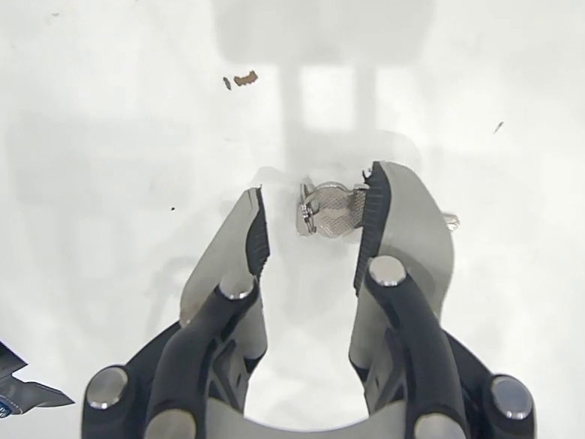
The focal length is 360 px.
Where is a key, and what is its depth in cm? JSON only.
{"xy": [333, 214], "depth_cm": 14.0}
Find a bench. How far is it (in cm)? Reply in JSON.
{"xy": [526, 37], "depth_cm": 11.2}
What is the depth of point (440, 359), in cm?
6.9
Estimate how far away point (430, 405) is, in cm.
6.1
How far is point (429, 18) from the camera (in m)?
0.11
